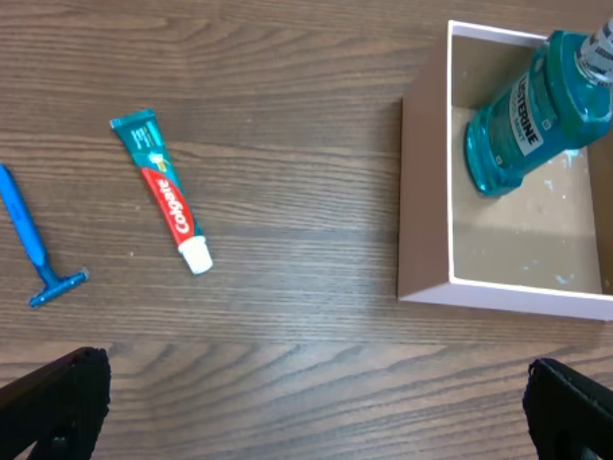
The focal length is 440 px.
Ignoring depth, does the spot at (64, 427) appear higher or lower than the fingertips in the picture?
Lower
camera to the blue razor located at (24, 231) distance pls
12.2 inches
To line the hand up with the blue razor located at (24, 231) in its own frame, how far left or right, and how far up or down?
Left by 8.2 inches; down by 2.9 inches
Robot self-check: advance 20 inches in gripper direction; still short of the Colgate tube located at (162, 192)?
No
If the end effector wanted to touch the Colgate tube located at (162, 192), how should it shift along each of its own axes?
Left by 4.5 inches; down by 2.1 inches; forward by 9.1 inches
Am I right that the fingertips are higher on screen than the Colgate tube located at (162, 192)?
No
